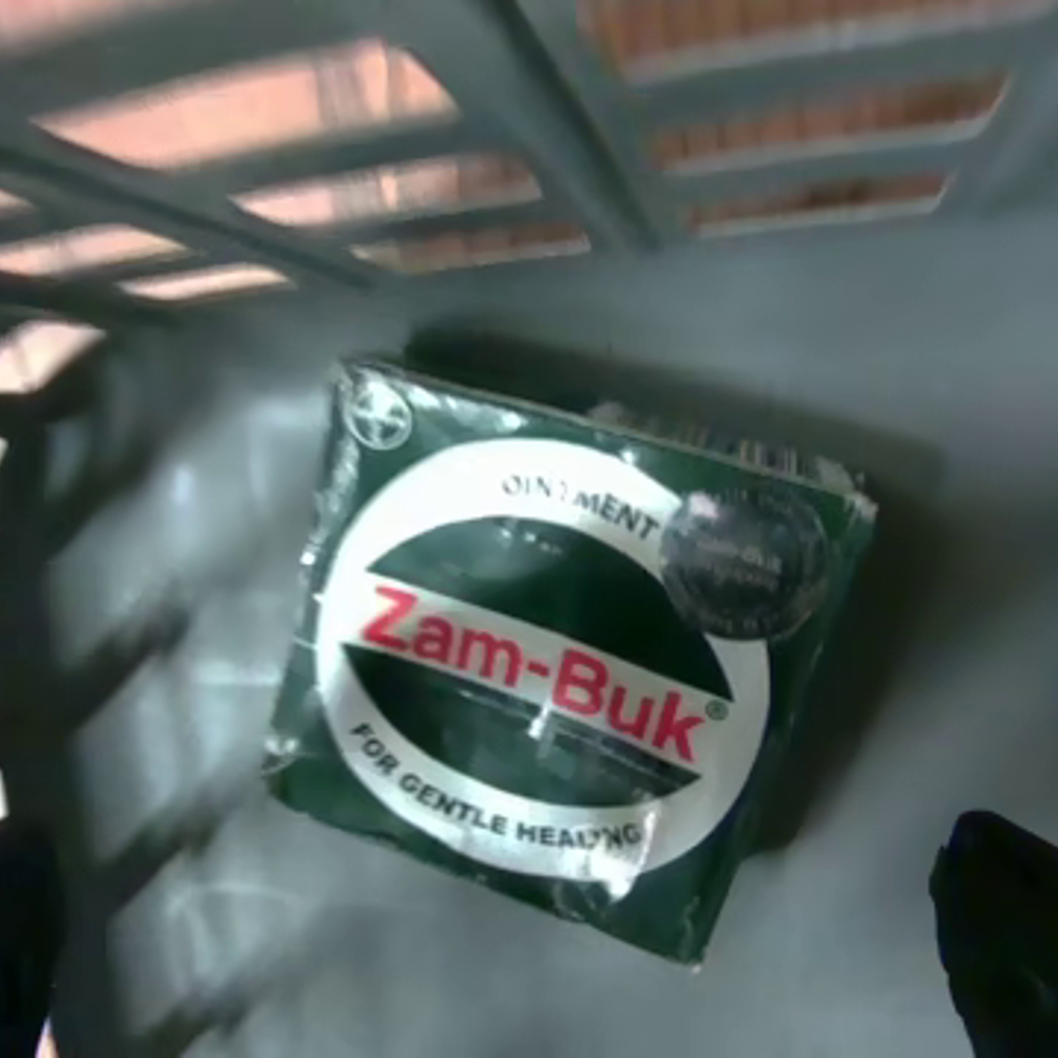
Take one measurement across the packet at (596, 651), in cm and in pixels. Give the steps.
Actual size ≈ 6.3 cm
Opposite edges: (309, 540), (792, 727)
Apparent size = √((792 − 309)² + (727 − 540)²) = 518 px
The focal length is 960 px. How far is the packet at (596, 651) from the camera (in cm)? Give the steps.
Depth = focal length × actual size ÷ apparent size = 960 × 6.3 ÷ 518 = 11.7 cm
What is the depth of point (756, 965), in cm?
13.9
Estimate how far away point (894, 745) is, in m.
0.129
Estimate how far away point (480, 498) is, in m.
0.115
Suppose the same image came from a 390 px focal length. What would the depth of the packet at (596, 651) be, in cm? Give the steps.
Depth = focal length × actual size ÷ apparent size = 390 × 6.3 ÷ 518 = 4.7 cm
